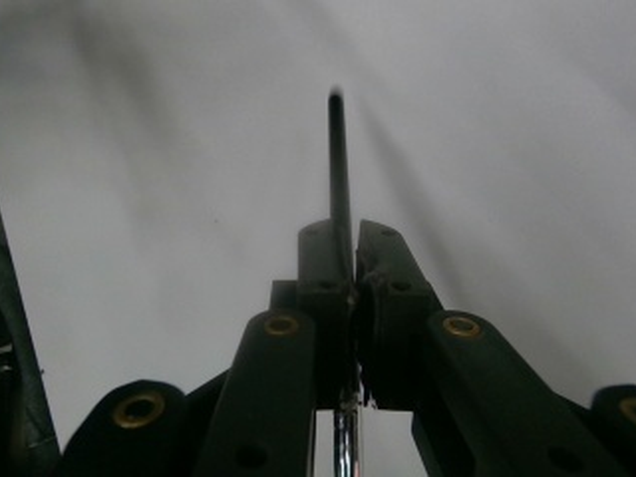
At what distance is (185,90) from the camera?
9.28 inches

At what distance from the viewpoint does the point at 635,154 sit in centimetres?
16.7

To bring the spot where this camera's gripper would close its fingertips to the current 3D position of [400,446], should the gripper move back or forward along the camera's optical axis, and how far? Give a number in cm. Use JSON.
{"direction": "forward", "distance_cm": 4.6}

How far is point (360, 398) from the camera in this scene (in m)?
0.085

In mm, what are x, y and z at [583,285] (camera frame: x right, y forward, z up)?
(96, 159, -17)

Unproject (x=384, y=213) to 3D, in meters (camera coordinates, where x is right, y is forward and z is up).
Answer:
(0.028, 0.186, 0.011)

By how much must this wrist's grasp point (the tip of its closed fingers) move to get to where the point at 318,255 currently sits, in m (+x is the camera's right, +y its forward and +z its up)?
(-0.005, -0.022, 0.003)

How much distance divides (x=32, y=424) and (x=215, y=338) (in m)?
0.113

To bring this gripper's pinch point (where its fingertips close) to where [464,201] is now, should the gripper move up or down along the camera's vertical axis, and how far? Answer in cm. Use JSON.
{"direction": "up", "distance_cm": 2.1}

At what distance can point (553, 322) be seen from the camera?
0.517ft

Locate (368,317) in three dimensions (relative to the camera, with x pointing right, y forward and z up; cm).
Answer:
(0.9, 8.2, -1.5)

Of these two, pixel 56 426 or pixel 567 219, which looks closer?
pixel 567 219

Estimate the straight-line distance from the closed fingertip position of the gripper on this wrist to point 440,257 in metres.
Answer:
0.076

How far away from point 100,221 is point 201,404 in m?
0.195

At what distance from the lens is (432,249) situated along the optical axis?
176 mm

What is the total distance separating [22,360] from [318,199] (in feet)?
0.593

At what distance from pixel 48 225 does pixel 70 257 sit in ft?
0.091

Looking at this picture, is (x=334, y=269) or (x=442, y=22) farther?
(x=442, y=22)

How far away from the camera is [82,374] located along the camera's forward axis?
203 mm

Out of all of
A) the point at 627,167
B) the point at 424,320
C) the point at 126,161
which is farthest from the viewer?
the point at 126,161

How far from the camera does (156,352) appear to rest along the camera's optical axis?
19.6 centimetres

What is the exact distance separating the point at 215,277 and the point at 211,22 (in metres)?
0.150

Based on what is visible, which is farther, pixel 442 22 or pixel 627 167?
pixel 442 22

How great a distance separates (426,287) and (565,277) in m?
0.108

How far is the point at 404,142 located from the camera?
0.193 metres

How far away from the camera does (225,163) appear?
0.215 metres

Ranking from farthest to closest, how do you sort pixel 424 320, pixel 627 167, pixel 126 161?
pixel 126 161, pixel 627 167, pixel 424 320
